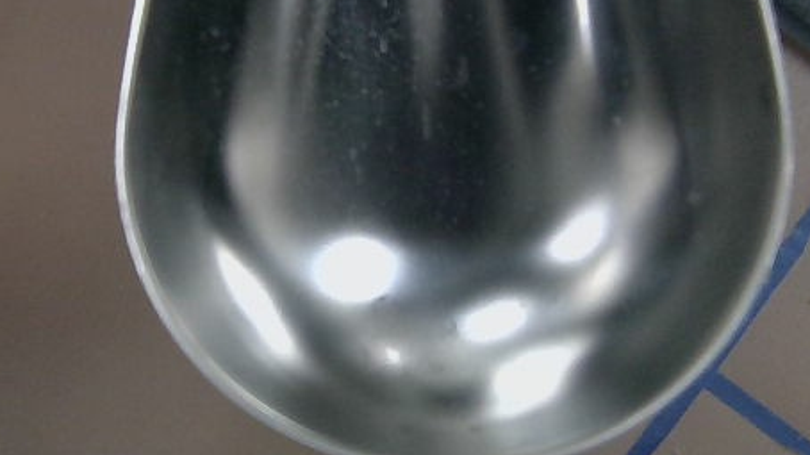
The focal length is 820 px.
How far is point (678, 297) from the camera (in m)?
0.14
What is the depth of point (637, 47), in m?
0.15
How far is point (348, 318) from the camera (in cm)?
14.6
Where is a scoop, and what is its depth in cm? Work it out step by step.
Position in the image: (455, 157)
Opposite edges: (125, 228), (780, 228)
Span in the image = 780 - 125 = 655 px
Actual span ~ 11.4 cm
Distance = focal length * actual span / span in the image = 820 * 11.4 / 655 = 14.3 cm
